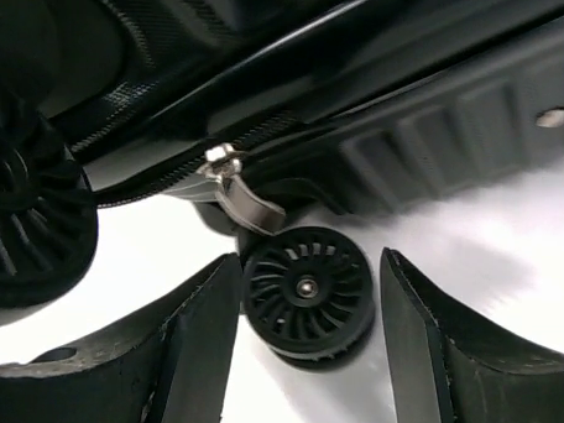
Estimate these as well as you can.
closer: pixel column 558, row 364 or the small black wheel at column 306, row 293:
Pixel column 558, row 364.
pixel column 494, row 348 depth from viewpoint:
74 millimetres.
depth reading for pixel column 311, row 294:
201 millimetres.
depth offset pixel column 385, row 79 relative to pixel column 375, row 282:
-75 millimetres.
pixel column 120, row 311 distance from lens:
292 millimetres.
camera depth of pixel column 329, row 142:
166 millimetres.
